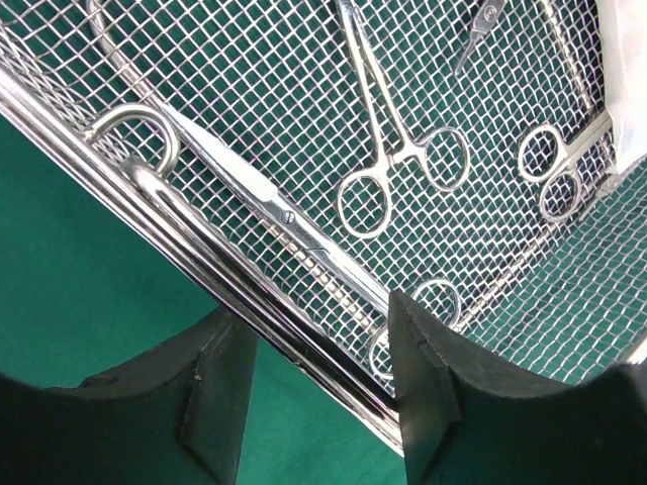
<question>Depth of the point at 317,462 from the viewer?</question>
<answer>about 0.208 meters</answer>
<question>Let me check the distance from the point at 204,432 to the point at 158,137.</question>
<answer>about 0.102 meters</answer>
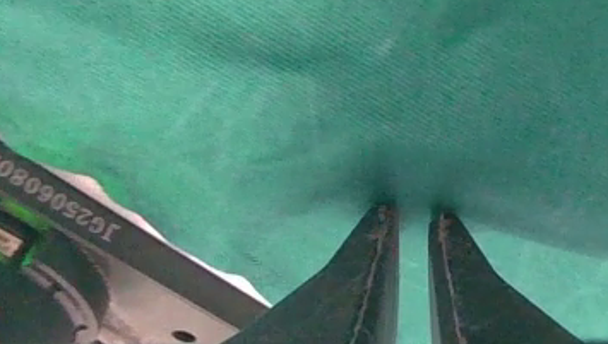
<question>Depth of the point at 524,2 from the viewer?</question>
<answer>about 0.105 meters</answer>
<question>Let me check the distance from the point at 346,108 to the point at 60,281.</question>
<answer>about 0.079 meters</answer>
